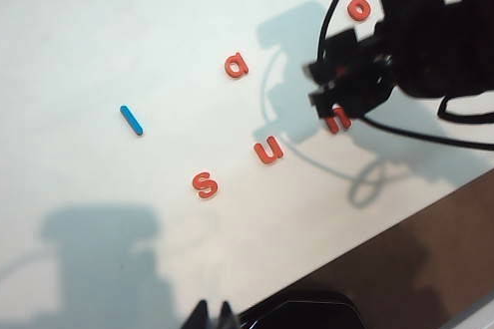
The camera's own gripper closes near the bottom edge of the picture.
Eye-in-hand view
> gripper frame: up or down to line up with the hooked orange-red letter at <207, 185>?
down
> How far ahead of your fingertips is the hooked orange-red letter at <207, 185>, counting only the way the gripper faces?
0.281 metres
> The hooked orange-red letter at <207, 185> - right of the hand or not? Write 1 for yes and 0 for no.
0
